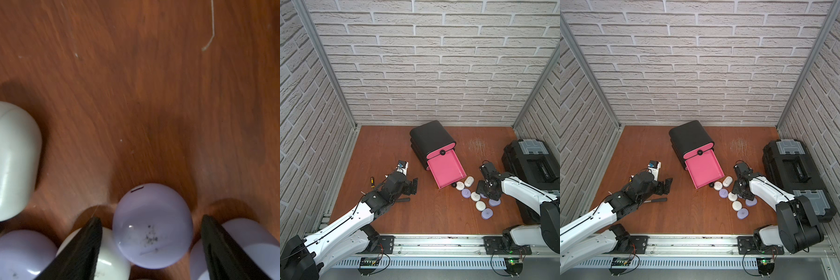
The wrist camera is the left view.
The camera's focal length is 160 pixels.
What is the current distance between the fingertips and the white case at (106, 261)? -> I'd put it at 34 mm.
